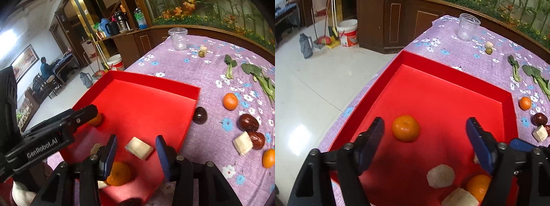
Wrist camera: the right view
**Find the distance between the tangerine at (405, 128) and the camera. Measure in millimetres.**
145 millimetres.

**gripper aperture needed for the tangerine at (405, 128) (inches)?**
Best guess: 1.4 inches.

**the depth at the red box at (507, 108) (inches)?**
The depth is 8.5 inches.

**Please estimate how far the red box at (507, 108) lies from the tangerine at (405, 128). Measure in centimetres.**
approx 19.4 centimetres

